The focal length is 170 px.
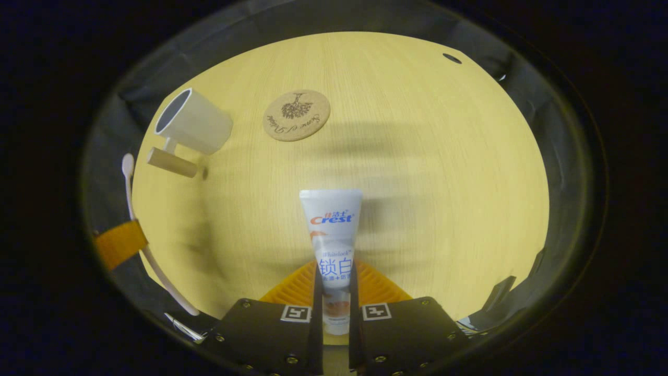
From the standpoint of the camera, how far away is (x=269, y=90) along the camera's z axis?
0.667 ft

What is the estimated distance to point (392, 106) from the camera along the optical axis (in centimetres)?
17.8

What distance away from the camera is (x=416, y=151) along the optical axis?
167 mm

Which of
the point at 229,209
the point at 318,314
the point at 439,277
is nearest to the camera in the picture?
the point at 318,314

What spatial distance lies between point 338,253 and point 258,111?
9.07 inches

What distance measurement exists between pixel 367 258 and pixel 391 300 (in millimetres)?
83

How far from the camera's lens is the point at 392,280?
14.9 centimetres

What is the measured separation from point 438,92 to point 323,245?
28.5 centimetres

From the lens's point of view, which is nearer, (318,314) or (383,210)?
(318,314)

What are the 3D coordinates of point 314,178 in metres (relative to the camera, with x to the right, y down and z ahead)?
(-0.020, -0.016, 0.174)

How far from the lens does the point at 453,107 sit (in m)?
0.171

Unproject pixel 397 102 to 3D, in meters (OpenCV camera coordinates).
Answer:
(0.084, -0.134, 0.179)

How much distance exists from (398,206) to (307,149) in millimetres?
120

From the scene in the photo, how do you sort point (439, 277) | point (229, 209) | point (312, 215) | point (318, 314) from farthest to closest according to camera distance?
point (229, 209), point (439, 277), point (312, 215), point (318, 314)

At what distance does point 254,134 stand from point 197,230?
0.182 meters

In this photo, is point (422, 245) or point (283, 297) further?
point (422, 245)

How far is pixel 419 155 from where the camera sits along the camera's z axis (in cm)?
16.6

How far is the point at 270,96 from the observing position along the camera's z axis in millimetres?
200

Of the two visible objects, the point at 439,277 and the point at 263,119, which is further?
the point at 263,119

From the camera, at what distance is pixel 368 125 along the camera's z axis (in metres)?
0.177

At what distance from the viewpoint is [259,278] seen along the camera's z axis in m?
0.163

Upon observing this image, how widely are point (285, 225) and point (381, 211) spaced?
101 millimetres

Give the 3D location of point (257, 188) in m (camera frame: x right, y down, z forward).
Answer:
(-0.088, -0.005, 0.179)
